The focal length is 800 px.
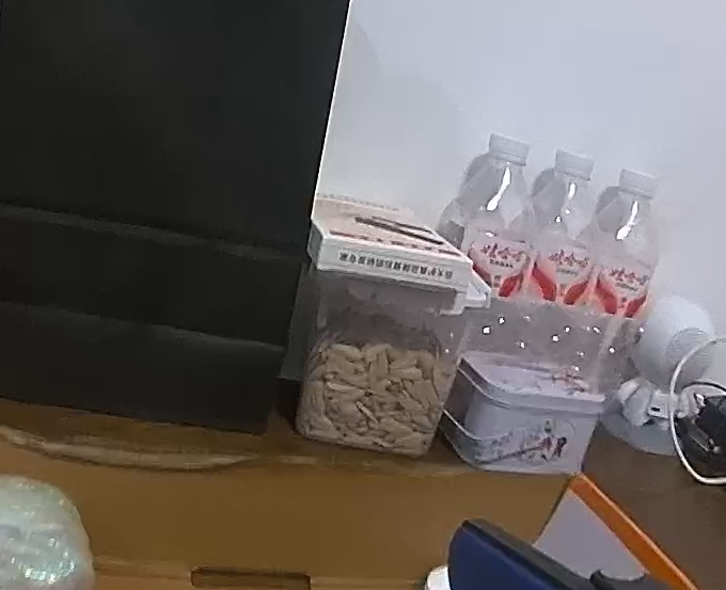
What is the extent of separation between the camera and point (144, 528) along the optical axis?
339mm

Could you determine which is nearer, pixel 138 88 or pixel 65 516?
pixel 65 516

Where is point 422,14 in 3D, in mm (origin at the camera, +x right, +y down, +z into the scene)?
(52, -217, 596)

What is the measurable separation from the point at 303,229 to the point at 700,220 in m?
0.41

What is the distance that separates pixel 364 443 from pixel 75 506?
246mm

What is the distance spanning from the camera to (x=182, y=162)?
0.48m

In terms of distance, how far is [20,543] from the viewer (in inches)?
10.44

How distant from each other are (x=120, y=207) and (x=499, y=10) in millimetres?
342

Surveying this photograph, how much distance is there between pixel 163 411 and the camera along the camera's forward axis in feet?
1.66

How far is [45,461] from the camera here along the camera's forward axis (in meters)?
0.32

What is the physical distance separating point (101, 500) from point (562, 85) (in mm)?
495

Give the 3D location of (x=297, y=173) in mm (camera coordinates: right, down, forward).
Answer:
(-39, -75, 489)

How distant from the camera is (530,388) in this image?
0.56m

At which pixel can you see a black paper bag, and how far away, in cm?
[137,150], 47.2 cm

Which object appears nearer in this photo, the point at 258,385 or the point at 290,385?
the point at 258,385

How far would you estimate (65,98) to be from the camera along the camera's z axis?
0.46m

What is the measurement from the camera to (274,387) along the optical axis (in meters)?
0.52

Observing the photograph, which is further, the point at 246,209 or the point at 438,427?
the point at 438,427
